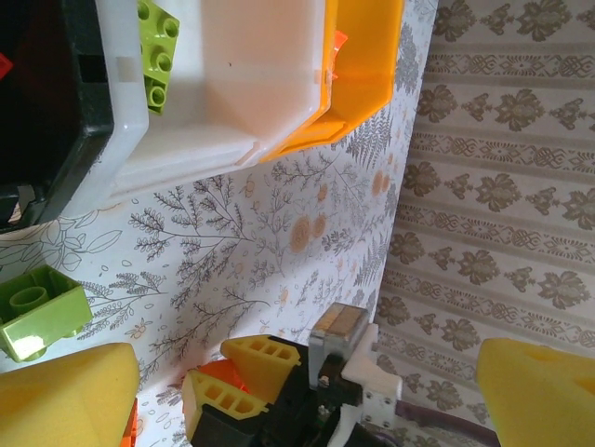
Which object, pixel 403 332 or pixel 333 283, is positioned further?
pixel 403 332

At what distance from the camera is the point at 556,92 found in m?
0.574

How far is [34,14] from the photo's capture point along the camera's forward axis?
0.307 ft

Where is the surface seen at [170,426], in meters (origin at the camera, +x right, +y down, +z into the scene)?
(-0.100, 0.156, 0.276)

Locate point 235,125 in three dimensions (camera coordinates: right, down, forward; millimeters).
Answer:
(-40, -60, 221)

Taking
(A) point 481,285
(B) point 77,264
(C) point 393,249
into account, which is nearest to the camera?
(B) point 77,264

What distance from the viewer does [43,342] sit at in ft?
0.486

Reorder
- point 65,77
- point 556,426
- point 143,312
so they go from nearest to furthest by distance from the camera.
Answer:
point 556,426, point 65,77, point 143,312

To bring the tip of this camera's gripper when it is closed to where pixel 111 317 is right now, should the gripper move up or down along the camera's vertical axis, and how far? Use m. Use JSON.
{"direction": "down", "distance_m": 0.020}

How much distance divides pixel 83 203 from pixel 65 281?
46 millimetres

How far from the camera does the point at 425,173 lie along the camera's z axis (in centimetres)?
69.4

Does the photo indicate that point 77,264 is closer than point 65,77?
No

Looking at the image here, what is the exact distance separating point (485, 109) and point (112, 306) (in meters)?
0.652

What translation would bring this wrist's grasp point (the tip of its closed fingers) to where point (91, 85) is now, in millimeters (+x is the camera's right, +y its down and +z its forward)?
(-58, -72, 3)

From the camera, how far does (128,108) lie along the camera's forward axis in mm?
107

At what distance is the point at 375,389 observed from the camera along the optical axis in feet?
0.602

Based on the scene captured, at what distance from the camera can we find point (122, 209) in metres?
0.199

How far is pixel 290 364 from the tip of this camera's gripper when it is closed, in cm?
17.0

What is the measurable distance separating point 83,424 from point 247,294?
0.253m

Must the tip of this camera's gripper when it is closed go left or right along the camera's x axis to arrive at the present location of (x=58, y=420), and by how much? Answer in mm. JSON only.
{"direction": "left", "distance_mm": 46}

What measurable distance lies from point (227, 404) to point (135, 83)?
0.634 feet

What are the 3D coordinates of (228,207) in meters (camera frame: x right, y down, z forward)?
(-0.055, -0.013, 0.275)

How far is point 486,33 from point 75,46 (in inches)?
27.52

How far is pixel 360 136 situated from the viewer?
45.3 centimetres

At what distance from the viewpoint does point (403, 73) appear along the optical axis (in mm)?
531

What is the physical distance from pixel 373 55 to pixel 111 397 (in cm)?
28.1

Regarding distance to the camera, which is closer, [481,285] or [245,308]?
[245,308]
